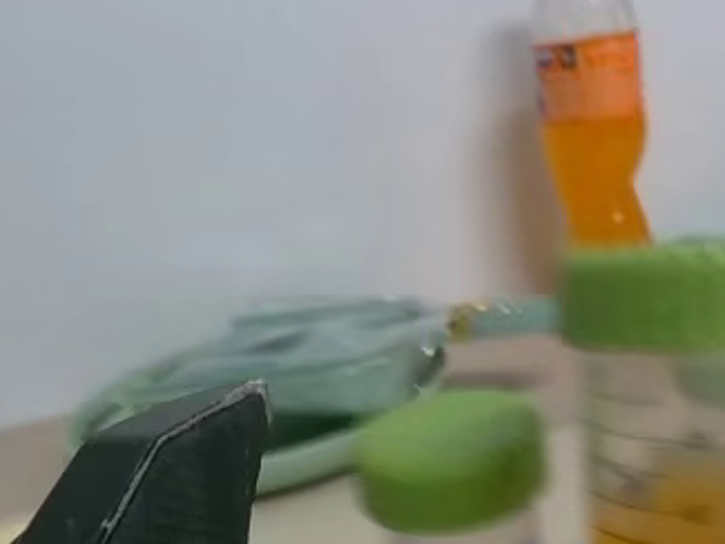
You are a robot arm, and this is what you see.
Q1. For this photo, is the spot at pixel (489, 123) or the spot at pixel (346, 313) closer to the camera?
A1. The spot at pixel (346, 313)

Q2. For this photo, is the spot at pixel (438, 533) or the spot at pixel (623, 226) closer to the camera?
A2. The spot at pixel (438, 533)

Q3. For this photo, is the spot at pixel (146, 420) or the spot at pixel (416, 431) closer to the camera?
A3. The spot at pixel (146, 420)

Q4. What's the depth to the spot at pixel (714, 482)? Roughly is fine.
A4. Roughly 99 millimeters

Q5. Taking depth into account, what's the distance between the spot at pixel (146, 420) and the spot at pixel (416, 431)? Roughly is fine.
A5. Roughly 76 millimeters

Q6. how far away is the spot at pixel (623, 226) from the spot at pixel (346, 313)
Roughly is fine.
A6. Roughly 172 millimeters

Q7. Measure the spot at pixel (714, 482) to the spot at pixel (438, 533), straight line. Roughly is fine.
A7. Roughly 53 millimeters

